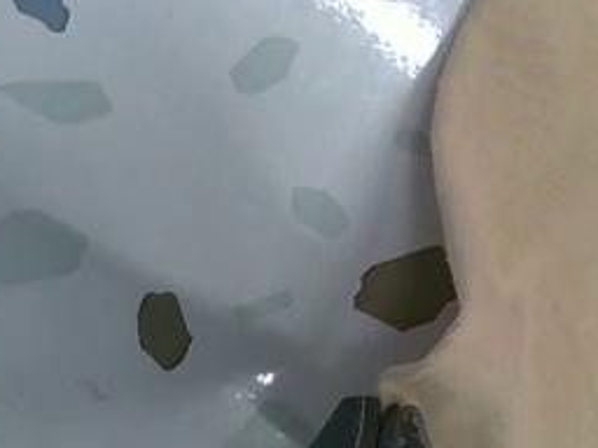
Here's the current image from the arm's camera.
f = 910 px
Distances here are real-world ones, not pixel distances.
Going straight from pixel (59, 24) to pixel (223, 236) covers 0.04 m.
Going straight from pixel (524, 304) to pixel (435, 353) covers 0.02 m.
Going straight from pixel (244, 211) to pixel (386, 388) covers 0.04 m.
Seen from the camera, pixel (435, 353) lies at a depth of 0.16 m.
Pixel (244, 211) has a depth from the camera of 0.15 m.
Pixel (223, 236) sits 0.15 m from the camera.
The depth of pixel (524, 304) minus the depth of pixel (59, 24) comes out to 0.03 m.
